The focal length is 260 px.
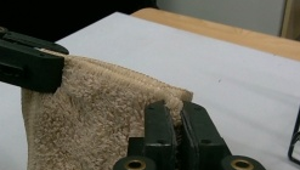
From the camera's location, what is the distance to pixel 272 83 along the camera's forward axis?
14.59 inches

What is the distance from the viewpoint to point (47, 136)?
158 mm

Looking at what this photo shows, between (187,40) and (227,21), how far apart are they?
1228 millimetres

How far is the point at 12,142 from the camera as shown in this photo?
1.140 feet

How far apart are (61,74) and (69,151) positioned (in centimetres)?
4.5

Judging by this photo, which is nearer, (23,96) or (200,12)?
(23,96)

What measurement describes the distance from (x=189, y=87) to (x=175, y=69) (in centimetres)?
5.7

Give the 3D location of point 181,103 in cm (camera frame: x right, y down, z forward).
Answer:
(1.2, 0.7, 10.0)

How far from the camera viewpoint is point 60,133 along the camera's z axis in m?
0.155

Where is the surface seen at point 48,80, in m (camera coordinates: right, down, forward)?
(-0.058, -0.002, 0.153)

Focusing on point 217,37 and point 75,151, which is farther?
point 217,37

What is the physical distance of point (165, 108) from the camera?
0.097 metres

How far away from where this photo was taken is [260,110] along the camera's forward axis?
13.06 inches

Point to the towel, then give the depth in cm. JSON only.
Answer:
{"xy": [82, 124], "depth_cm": 14.8}

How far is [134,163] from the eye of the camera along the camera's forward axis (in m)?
0.069

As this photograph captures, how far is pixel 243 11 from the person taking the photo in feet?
5.059

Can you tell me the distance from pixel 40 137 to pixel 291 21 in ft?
5.230
